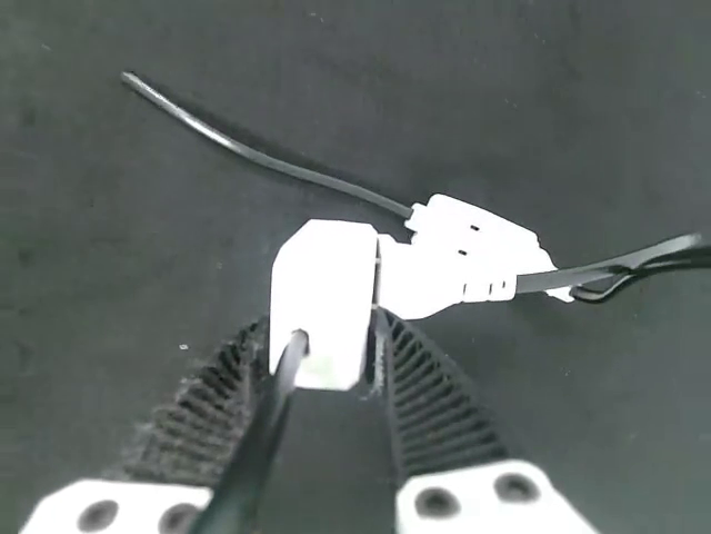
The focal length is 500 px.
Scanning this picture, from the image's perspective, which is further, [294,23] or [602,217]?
[602,217]

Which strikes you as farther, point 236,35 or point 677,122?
point 677,122

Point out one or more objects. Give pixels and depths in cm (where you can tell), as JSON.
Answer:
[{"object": "white outlet socket", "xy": [321, 294], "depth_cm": 12.5}, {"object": "white plug", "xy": [476, 263]}]

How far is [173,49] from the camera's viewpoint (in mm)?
197

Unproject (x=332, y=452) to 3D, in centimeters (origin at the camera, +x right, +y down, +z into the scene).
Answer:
(-0.8, 8.8, 23.2)

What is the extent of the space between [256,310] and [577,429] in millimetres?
178

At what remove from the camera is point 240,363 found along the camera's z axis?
0.107m

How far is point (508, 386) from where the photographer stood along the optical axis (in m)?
0.250

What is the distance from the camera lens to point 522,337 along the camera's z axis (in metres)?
0.249

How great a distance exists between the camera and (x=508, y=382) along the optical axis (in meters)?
0.250

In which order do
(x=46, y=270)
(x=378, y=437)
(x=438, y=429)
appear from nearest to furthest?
1. (x=438, y=429)
2. (x=46, y=270)
3. (x=378, y=437)

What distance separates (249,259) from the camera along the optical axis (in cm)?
21.4

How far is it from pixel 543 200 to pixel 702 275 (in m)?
0.105

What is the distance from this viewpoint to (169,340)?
8.28 inches

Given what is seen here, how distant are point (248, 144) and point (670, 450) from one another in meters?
0.276

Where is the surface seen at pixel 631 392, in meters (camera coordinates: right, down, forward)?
(0.149, 0.070, 0.268)

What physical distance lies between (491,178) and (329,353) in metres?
0.143

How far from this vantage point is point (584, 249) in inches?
9.83
